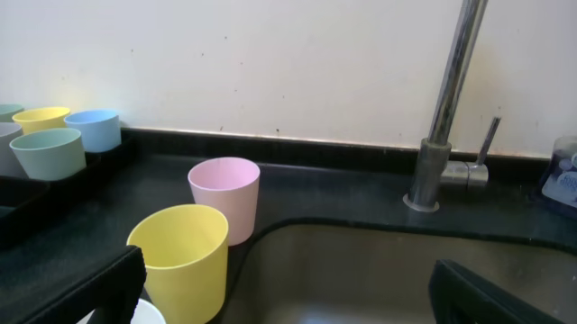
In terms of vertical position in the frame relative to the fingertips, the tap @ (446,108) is further up.
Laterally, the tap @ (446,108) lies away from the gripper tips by 180 mm to the right.
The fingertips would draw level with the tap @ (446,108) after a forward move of 266 mm.
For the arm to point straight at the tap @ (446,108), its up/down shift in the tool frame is 28 mm down.
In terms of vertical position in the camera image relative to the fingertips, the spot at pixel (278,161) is further up.
